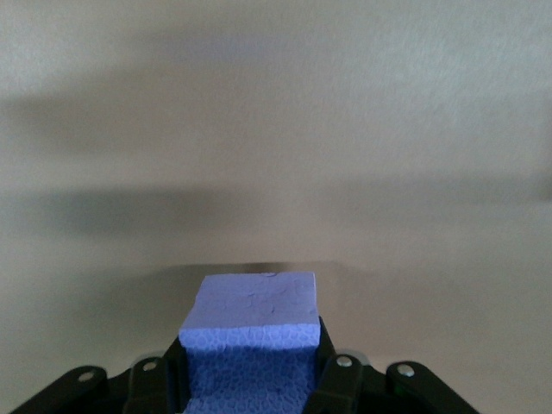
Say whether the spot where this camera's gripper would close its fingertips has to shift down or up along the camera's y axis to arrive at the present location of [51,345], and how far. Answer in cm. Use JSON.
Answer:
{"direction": "down", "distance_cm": 4.2}

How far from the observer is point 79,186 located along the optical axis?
219mm

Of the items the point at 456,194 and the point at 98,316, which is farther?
the point at 98,316

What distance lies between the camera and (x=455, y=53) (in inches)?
7.49

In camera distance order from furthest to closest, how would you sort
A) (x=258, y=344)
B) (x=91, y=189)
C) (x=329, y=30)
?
(x=91, y=189) > (x=329, y=30) > (x=258, y=344)

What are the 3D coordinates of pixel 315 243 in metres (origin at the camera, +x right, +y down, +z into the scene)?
(0.024, 0.023, 0.218)

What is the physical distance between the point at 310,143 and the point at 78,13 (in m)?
0.158

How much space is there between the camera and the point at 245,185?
8.36 inches

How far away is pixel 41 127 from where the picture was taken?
212mm

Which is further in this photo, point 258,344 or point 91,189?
point 91,189

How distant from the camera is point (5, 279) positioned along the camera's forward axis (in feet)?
0.775

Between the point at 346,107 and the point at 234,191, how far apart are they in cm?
8.6

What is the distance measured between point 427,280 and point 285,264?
0.094 meters

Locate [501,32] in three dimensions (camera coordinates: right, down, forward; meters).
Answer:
(0.126, -0.099, 0.187)

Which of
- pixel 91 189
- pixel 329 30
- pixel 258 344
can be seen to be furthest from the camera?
pixel 91 189

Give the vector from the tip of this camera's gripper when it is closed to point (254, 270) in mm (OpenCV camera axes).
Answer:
(-5, -18, 60)

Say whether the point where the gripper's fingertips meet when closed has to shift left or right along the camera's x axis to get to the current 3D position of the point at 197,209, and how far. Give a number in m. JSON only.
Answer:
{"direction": "left", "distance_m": 0.041}

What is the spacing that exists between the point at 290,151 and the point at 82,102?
0.134 meters

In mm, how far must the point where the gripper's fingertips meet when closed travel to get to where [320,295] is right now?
74

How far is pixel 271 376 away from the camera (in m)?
0.129

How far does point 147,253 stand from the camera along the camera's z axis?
226 millimetres

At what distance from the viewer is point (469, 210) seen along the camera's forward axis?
209 millimetres

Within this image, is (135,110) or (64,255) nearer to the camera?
(135,110)

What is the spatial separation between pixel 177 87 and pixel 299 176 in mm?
92

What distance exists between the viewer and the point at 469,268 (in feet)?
0.712

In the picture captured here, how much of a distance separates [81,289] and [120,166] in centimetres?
9.5

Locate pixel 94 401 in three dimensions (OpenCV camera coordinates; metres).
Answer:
(-0.055, 0.058, 0.100)
